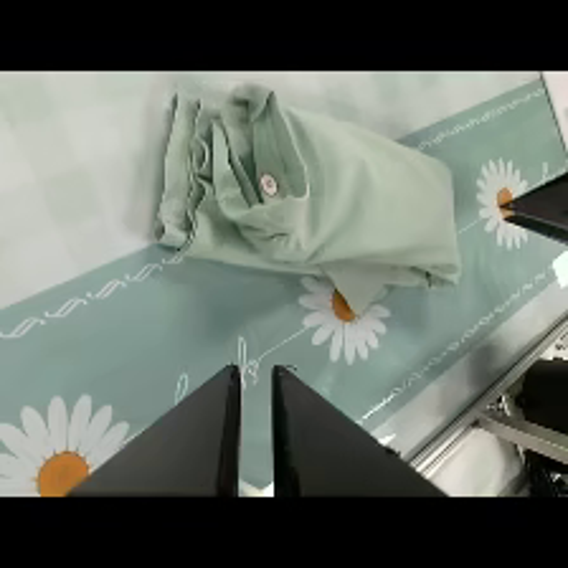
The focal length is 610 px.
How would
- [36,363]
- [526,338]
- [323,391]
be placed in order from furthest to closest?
1. [526,338]
2. [323,391]
3. [36,363]

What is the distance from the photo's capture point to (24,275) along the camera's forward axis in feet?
1.397

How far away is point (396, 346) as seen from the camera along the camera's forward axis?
633 millimetres

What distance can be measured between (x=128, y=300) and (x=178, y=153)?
0.133 metres

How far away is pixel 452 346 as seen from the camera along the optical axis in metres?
0.685

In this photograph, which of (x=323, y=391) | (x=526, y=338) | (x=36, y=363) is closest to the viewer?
(x=36, y=363)

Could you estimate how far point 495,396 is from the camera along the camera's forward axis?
2.308 ft

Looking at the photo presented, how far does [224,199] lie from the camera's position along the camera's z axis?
0.502 meters

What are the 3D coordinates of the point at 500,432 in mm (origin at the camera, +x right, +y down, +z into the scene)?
(260, 153, 670)

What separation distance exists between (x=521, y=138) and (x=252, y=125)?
17.84 inches

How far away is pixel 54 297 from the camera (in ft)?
1.428

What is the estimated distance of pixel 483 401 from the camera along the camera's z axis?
693 millimetres

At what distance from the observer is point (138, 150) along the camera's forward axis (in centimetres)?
48.5

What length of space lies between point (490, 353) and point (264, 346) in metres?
0.327

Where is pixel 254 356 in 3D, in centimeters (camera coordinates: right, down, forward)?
(-0.9, 5.4, 52.9)

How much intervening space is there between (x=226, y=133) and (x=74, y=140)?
13.8 centimetres

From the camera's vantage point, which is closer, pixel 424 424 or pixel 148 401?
pixel 148 401

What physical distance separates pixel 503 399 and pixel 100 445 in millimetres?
481

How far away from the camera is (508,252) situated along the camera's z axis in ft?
2.516

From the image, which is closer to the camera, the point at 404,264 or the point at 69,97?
the point at 69,97

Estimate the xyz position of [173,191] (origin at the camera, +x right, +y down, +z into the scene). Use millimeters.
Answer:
(-75, -84, 500)

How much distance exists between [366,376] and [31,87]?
0.391 metres
